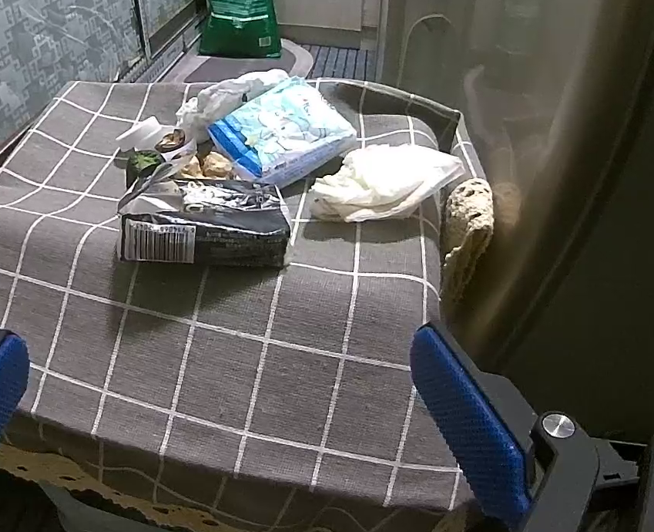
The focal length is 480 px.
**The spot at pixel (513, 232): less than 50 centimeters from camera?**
yes

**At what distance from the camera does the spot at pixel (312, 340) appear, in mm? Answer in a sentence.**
The estimated depth of the spot at pixel (312, 340) from the camera is 197 millimeters.

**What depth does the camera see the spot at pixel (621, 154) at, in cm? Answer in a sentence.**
From the lens, the spot at pixel (621, 154) is about 18.8 centimeters away.

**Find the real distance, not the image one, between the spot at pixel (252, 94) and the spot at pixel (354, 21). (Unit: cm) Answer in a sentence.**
Measured in 3D, the distance from the spot at pixel (252, 94) to the spot at pixel (354, 21) is 132.9 centimeters.

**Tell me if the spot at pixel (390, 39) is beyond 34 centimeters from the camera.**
yes

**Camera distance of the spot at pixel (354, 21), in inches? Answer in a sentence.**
The distance between the lens and the spot at pixel (354, 21) is 55.4 inches.

